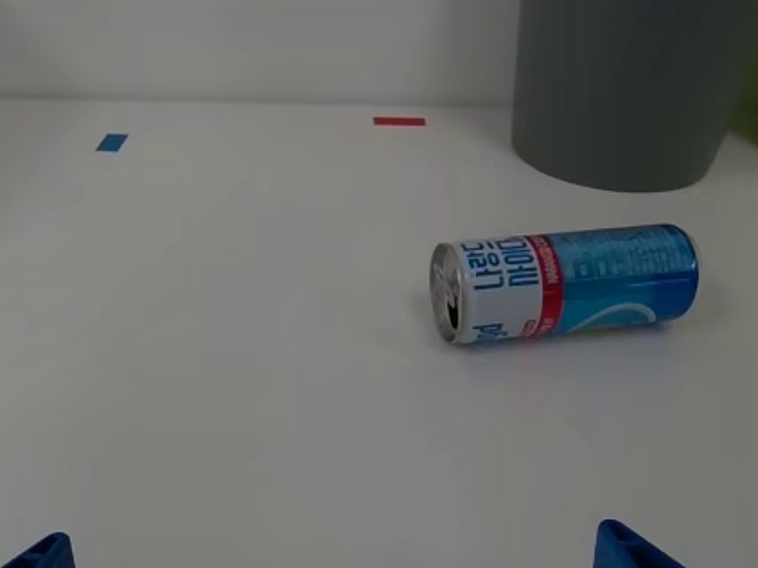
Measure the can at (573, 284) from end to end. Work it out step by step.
True size ~ 13.8 cm
Opposite edges: (430, 296), (698, 274)
Apparent size = sqrt((698 - 430)**2 + (296 - 274)**2) = 269 px
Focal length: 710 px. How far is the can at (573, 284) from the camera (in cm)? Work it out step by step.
Depth = focal length * true size / apparent size = 710 * 13.8 / 269 = 36.4 cm
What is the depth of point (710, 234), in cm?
47.1
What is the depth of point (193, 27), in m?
0.62
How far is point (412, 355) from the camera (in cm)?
36.8
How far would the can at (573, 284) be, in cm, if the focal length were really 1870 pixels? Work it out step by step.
Depth = focal length * true size / apparent size = 1870 * 13.8 / 269 = 95.9 cm
